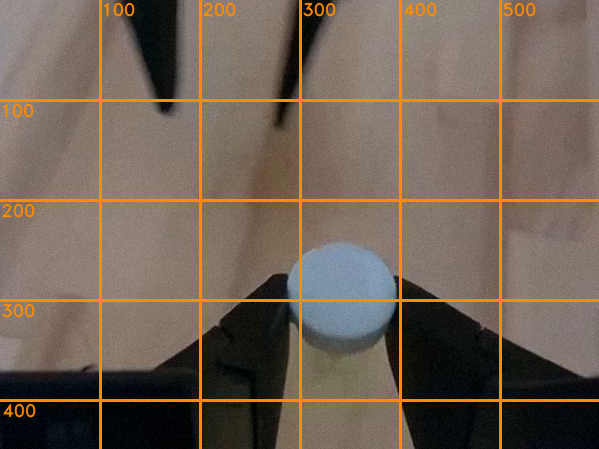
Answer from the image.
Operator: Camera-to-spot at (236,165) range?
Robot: 8.9 inches
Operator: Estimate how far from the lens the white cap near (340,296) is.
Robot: 3.7 inches
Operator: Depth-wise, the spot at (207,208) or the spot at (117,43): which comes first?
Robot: the spot at (207,208)
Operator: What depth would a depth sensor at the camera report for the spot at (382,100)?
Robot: 9.5 inches
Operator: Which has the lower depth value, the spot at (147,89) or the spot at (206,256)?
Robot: the spot at (206,256)
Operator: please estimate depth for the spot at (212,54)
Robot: 9.9 inches
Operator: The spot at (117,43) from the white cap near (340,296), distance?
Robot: 9.5 inches
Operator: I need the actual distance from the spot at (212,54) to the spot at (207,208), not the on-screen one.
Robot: 4.1 inches
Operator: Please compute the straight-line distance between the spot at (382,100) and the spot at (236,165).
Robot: 3.8 inches
